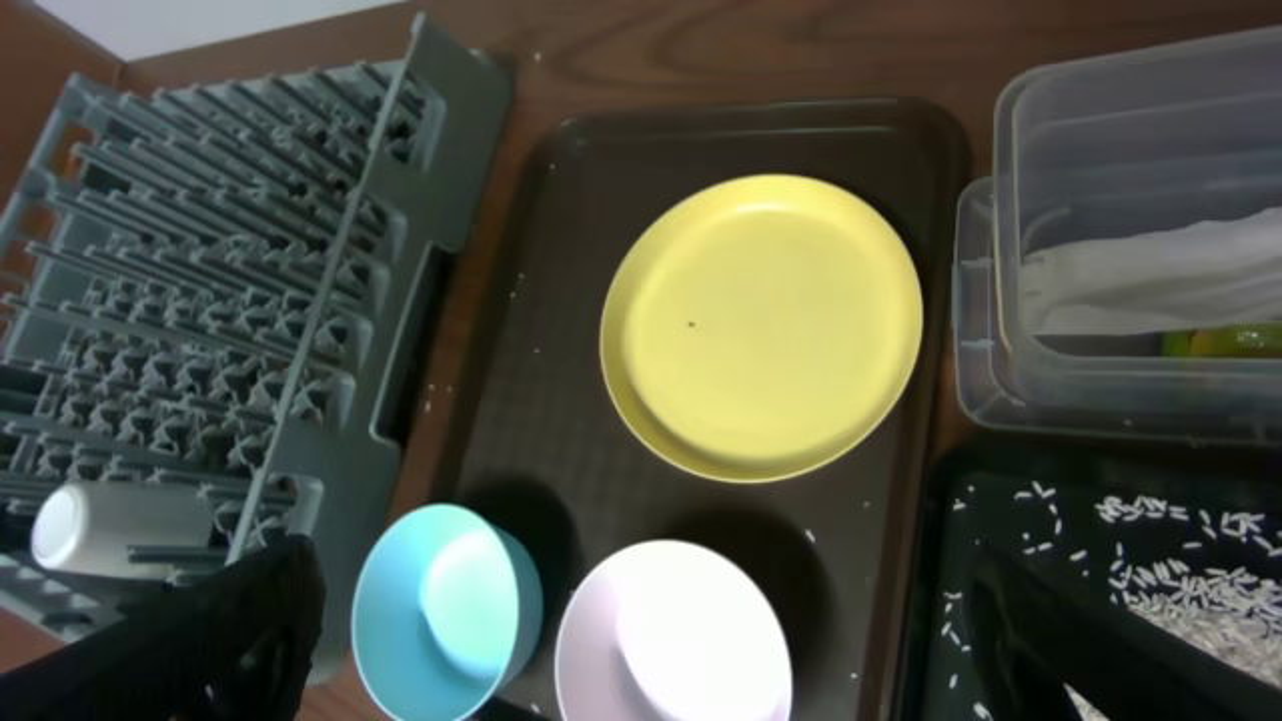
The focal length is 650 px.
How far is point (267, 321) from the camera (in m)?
0.56
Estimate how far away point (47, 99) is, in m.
0.80
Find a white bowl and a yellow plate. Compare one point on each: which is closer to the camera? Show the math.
White bowl: at (670, 641), depth ≈ 35.1 cm
Yellow plate: at (764, 313), depth ≈ 38.6 cm
Compare the depths: 35.1 < 38.6
Answer: white bowl
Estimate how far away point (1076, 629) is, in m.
0.07
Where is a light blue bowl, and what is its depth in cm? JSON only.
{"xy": [447, 609], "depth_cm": 41.4}
